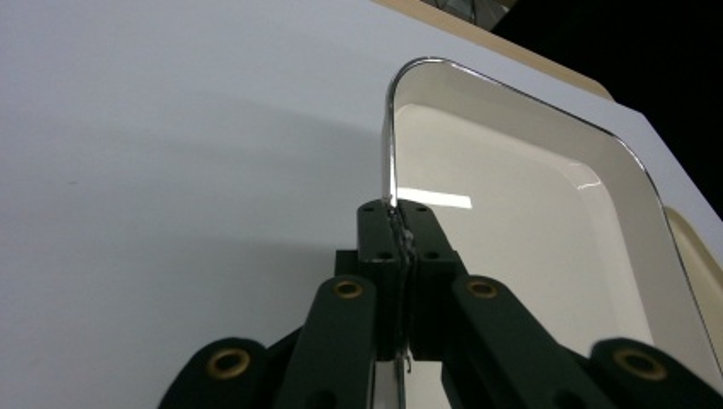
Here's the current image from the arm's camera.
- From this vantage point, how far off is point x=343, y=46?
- 31.3cm
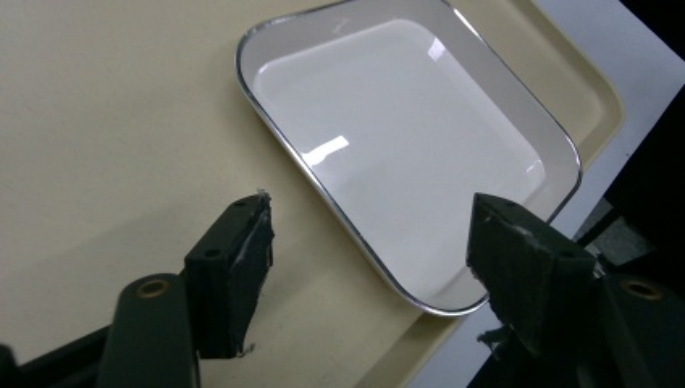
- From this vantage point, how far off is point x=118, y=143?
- 13.5cm
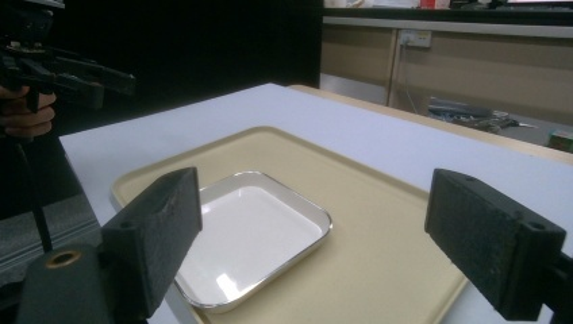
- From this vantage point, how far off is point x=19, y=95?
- 32.4cm
